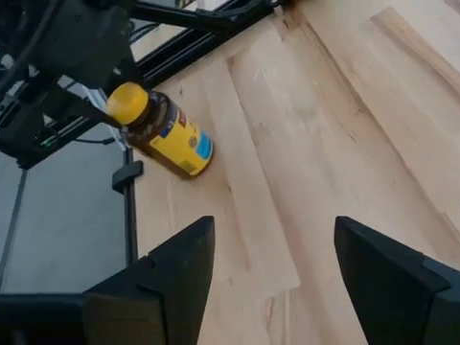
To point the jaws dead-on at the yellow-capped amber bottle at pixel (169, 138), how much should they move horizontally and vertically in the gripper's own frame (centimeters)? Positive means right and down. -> [-10.4, 3.3]
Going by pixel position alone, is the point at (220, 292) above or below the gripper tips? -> below
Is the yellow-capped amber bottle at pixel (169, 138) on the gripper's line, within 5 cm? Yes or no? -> no
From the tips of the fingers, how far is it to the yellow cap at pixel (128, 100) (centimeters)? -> 28.2
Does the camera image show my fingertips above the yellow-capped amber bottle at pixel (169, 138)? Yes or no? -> no
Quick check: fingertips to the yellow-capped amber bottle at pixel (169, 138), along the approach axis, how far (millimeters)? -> 261
